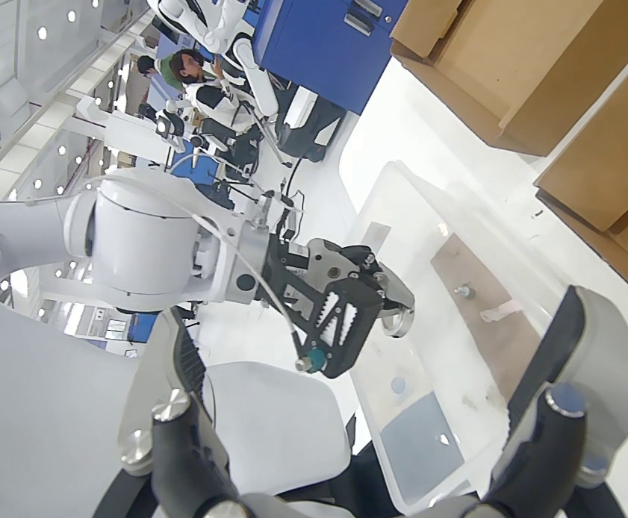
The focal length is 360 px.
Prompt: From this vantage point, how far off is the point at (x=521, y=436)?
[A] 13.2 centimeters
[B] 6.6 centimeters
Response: B

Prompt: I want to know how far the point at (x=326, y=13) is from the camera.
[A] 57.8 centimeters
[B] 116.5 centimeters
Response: B

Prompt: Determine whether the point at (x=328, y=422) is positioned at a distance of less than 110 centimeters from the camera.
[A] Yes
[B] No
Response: A

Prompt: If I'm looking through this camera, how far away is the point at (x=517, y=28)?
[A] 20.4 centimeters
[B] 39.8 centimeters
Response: B

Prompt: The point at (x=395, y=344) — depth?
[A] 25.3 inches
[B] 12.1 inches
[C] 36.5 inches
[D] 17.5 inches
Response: D

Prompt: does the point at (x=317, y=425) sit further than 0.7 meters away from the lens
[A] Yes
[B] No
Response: B

